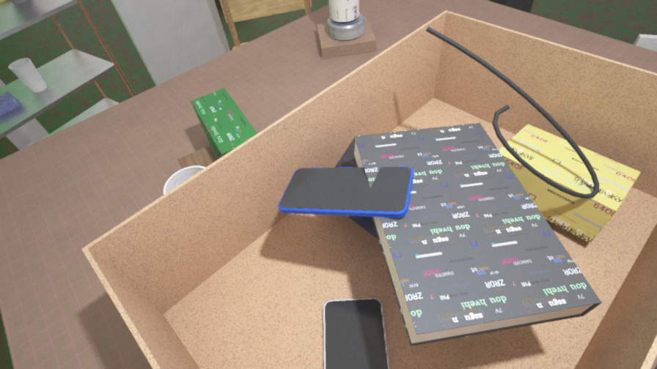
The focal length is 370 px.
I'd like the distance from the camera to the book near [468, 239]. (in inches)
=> ~13.9 inches.
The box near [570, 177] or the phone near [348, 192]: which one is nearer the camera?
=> The phone.
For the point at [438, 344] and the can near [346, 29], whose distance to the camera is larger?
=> The can near [346, 29].
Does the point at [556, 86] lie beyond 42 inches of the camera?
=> No.
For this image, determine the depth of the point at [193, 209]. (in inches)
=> ~16.6 inches.
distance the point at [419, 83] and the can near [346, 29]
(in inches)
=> ~10.4 inches.
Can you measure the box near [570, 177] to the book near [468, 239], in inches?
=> ~8.7 inches.
